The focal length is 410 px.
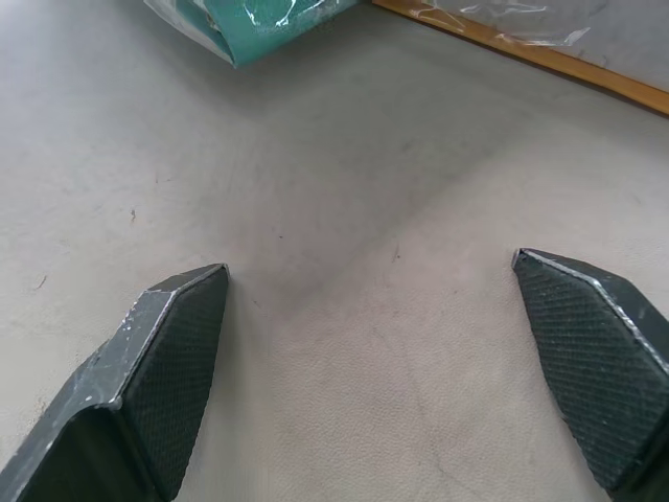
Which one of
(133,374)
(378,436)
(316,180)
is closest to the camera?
(133,374)

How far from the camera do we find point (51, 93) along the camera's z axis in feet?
0.503

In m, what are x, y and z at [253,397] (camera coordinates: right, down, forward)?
(-0.018, 0.033, 0.093)

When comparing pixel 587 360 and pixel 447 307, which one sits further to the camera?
pixel 447 307

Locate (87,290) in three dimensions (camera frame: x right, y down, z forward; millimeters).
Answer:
(-66, 10, 110)

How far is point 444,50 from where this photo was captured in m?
0.146

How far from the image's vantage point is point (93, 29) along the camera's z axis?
17.1 centimetres

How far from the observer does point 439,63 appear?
0.143 m

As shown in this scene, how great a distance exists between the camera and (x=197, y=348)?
8.1 cm

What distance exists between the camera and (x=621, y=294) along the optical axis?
6.9cm

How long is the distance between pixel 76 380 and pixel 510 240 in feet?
0.326

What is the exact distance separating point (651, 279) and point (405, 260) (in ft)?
0.197

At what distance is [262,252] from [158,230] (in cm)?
3.2

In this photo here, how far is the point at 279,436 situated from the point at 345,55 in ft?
0.412

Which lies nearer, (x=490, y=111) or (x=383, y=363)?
(x=383, y=363)

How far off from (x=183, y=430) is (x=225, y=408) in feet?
0.067

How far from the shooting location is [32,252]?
4.63 inches

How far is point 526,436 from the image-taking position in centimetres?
8.6

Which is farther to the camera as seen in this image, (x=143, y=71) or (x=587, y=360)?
(x=143, y=71)

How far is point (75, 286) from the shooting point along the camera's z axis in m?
0.111

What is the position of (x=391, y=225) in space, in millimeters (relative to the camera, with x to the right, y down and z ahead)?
(15, -7, 113)

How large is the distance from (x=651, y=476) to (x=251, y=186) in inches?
4.27

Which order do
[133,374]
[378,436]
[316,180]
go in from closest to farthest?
[133,374], [378,436], [316,180]
